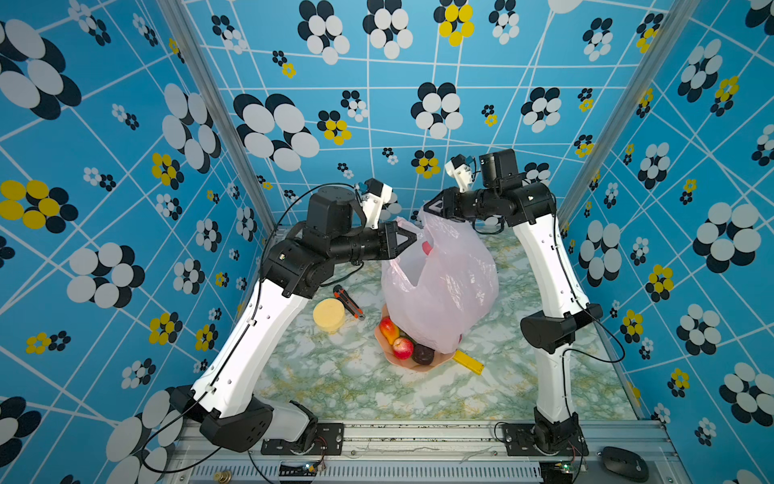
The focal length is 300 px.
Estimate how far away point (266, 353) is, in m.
0.415
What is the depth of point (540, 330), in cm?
55.7
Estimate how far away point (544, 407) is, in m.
0.651
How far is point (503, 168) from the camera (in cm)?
55.8
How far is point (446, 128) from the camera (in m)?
0.952
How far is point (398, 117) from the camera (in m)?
0.923
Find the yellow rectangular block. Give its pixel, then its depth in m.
(471, 364), 0.867 m
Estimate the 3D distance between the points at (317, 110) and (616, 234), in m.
1.005
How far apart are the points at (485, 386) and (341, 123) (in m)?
0.900
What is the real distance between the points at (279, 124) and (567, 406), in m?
1.082
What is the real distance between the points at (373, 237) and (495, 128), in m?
0.672
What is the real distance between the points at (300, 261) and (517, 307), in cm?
81.2
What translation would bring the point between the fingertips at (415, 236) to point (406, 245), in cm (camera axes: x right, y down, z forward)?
-1.8, 1.7, -2.1
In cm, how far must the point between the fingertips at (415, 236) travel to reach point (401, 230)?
4.4
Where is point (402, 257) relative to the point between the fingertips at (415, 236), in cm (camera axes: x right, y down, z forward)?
-2.7, 4.2, -2.2
